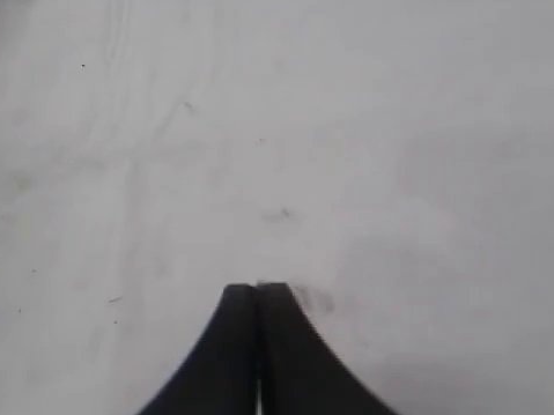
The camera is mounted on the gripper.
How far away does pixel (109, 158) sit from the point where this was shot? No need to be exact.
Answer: 252 mm
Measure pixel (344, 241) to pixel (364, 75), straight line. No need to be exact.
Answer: 89 mm
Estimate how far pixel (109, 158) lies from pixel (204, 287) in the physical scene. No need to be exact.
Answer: 81 mm
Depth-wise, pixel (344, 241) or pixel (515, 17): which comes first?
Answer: pixel (344, 241)
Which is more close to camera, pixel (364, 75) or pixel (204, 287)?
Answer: pixel (204, 287)
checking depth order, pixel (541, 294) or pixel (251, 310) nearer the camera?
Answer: pixel (251, 310)
